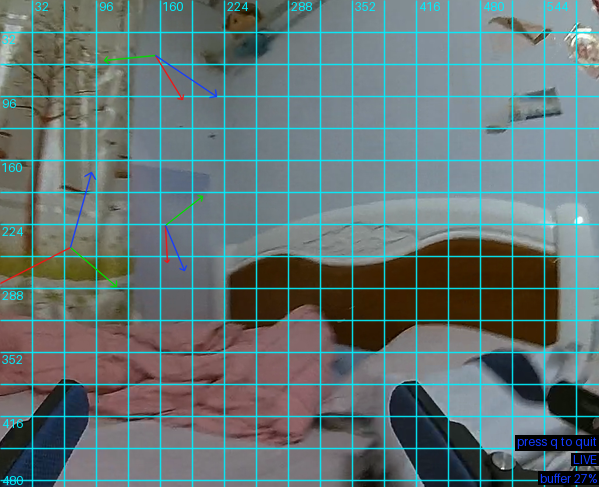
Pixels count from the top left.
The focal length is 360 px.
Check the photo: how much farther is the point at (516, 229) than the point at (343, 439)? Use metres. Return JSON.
{"result_m": 0.23}
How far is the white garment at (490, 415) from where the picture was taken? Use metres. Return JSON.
{"result_m": 0.28}
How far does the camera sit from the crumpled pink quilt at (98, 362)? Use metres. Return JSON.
{"result_m": 0.73}
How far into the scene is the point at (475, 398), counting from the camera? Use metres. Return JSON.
{"result_m": 0.31}
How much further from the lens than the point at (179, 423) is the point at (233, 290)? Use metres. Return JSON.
{"result_m": 0.86}
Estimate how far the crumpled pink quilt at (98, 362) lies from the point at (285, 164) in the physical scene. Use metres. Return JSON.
{"result_m": 1.05}
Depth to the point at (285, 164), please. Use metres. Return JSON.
{"result_m": 1.47}
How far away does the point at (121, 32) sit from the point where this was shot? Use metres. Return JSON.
{"result_m": 1.30}
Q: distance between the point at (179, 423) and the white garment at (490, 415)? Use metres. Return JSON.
{"result_m": 0.61}
